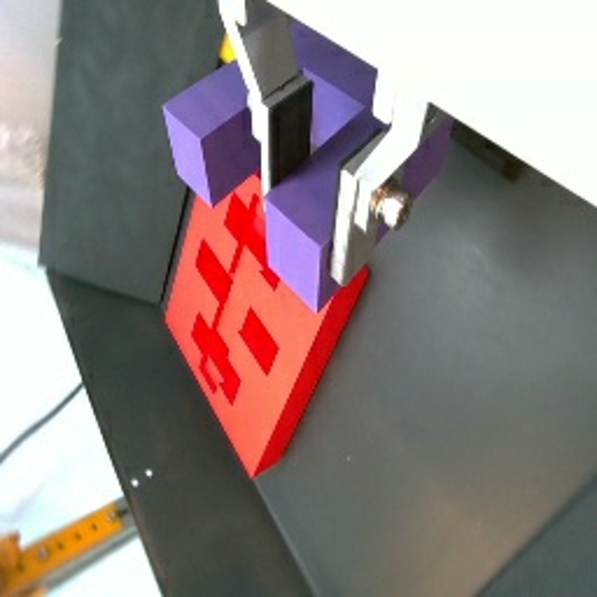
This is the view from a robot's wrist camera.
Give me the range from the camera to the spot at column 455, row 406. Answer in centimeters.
33.0
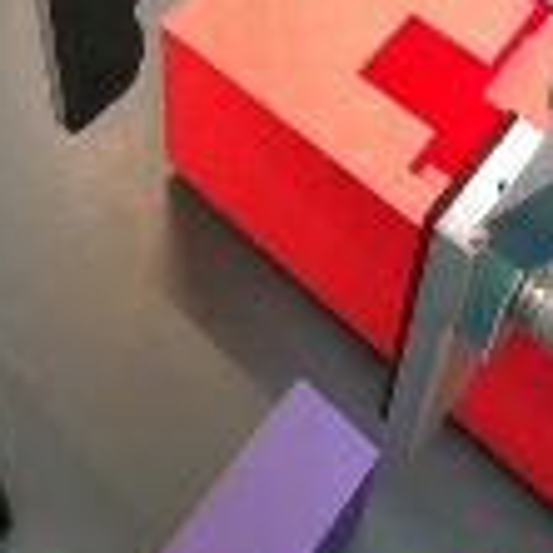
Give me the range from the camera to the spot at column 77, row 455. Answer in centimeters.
25.1
